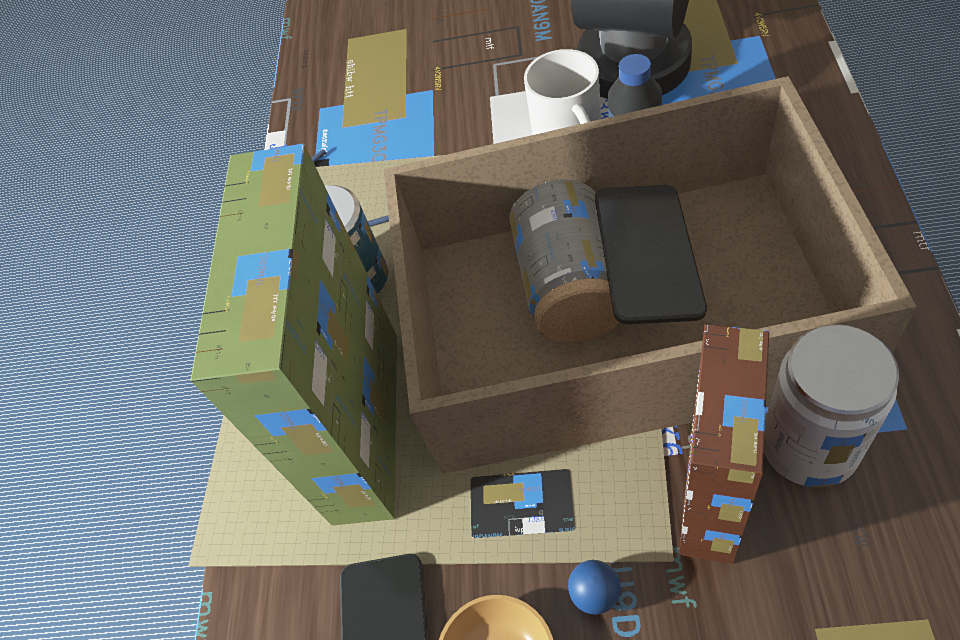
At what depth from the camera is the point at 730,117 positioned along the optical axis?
0.748 m

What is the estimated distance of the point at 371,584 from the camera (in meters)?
0.653

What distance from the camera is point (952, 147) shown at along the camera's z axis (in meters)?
1.667

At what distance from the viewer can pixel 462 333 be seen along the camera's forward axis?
777mm

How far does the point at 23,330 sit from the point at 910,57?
2112 mm

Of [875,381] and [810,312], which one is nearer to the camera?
[875,381]

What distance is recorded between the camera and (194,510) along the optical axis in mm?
1505

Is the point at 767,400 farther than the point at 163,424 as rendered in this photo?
No

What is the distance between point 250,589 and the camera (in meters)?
0.679

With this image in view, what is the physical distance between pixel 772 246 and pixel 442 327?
328 mm

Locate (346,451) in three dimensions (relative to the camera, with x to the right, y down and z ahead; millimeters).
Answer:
(-96, 95, 577)

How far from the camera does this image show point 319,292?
0.563m

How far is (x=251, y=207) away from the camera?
0.546 m

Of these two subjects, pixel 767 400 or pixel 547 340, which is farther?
pixel 547 340

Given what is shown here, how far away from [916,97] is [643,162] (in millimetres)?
1304

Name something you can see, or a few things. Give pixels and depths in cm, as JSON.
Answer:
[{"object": "card", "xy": [521, 503], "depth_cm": 67.7}, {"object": "jar", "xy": [829, 404], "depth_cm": 54.2}]

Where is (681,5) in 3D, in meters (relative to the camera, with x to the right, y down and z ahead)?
(0.214, -0.333, 0.850)

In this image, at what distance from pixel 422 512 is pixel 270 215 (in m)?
0.293
